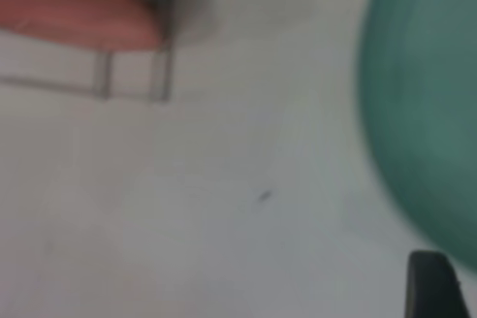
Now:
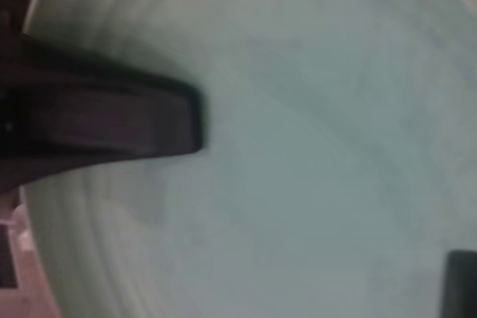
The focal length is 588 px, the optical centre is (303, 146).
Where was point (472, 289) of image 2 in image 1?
on the gripper
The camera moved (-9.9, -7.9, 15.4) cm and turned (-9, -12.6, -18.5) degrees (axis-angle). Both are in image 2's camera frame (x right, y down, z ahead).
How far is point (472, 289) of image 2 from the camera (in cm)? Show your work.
In image 1: it moves with the camera, so can't triangulate
Depth by eye: about 10.6 cm
